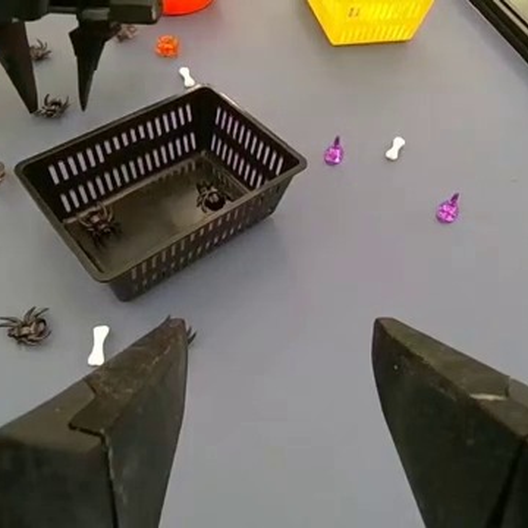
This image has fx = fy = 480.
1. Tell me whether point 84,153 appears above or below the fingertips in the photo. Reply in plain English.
Point 84,153 appears above the fingertips in the photo.
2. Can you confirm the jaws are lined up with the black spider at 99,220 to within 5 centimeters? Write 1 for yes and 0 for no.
0
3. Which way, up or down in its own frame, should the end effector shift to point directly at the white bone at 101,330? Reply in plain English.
In the gripper frame, the vertical direction toward the white bone at 101,330 is down.
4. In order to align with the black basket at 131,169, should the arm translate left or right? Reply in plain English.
It's left for the black basket at 131,169.
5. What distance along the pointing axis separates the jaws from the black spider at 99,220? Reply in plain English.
23.2 centimeters.
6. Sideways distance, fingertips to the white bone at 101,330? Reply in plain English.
Just about 9.2 centimeters to the left.
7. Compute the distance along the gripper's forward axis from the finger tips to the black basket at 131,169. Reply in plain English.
Estimated 25.4 centimeters.
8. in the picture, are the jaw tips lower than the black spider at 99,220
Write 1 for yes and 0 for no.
1.
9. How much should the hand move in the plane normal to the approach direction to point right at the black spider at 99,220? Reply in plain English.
Shift 10.8 centimeters to the left and 3.6 centimeters down.
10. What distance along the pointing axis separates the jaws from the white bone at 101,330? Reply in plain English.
About 16.1 centimeters.
